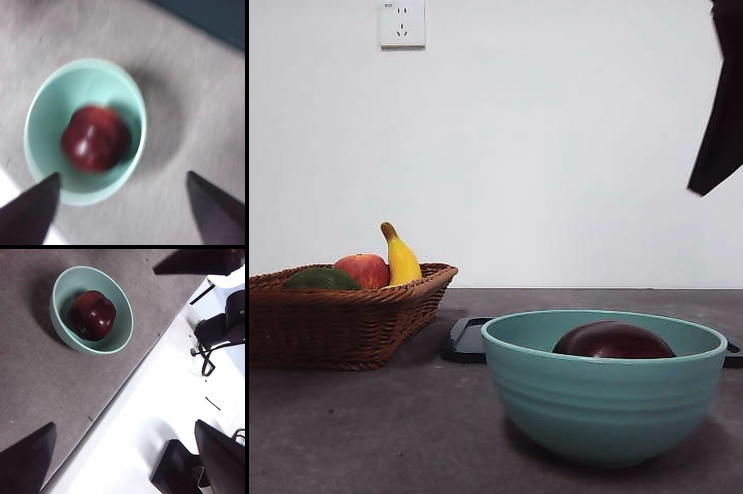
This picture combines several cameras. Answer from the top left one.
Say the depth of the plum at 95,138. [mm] ~198 millimeters
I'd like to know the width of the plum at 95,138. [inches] ~2.2 inches
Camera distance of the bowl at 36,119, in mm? ~225 millimeters
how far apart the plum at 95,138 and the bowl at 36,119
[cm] ~6.8 centimeters
